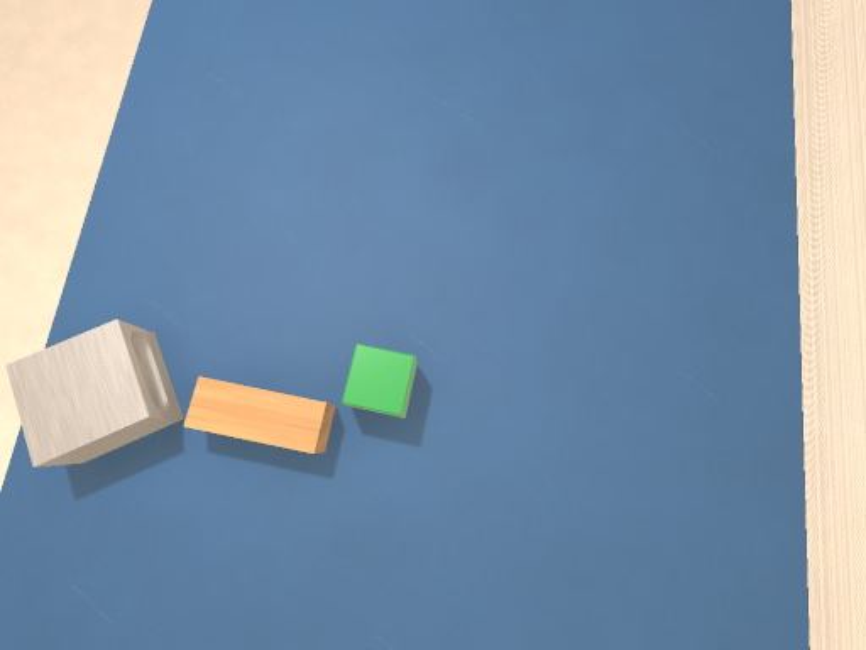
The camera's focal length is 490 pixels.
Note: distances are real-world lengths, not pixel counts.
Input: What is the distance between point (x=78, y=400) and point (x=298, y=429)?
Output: 5.6 inches.
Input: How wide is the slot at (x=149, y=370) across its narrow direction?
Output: 0.9 inches.
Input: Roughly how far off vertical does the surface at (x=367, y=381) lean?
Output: 90 degrees.
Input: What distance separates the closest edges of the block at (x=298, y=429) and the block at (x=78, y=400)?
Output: 0.7 inches.
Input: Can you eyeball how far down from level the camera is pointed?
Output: 77 degrees.
